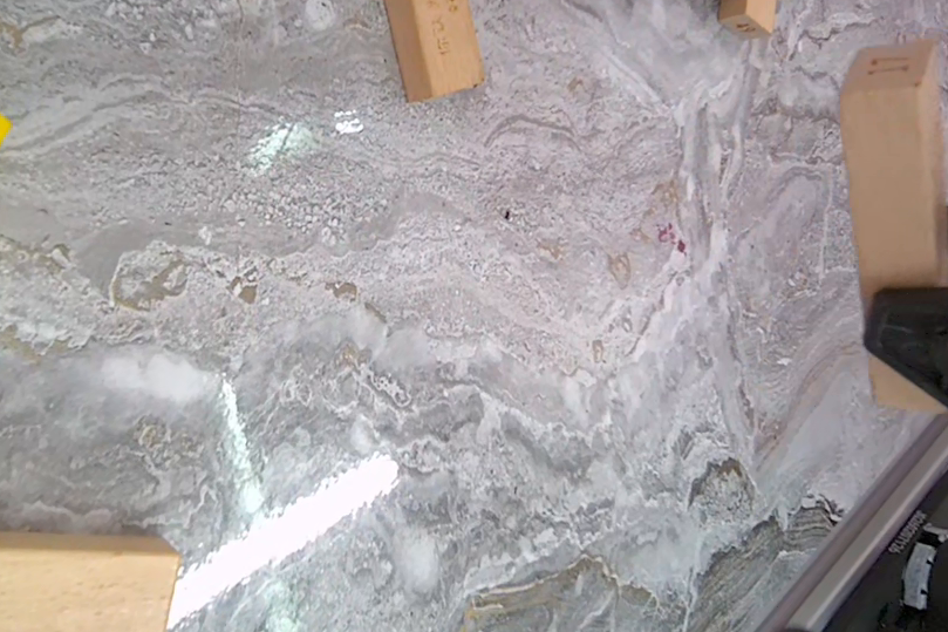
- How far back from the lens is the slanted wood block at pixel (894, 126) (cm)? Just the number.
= 15.9
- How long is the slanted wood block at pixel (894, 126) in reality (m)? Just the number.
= 0.048
